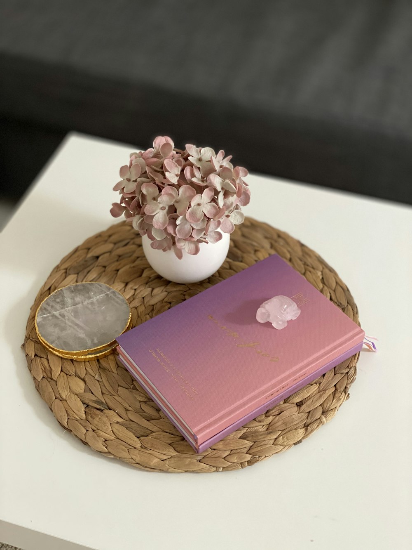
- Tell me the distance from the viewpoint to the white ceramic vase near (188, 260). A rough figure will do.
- About 98 centimetres.
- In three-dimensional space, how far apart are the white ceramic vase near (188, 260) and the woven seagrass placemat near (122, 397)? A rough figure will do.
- roughly 17 centimetres
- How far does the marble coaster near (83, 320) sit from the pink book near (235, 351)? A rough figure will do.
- They're about 18 centimetres apart.
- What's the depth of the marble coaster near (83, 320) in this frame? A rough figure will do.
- Depth: 96 centimetres.
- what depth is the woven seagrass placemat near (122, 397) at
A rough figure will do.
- Maybe 93 centimetres.
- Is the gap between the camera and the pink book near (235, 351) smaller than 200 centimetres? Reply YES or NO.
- YES
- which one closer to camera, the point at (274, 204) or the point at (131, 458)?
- Going with the point at (131, 458).
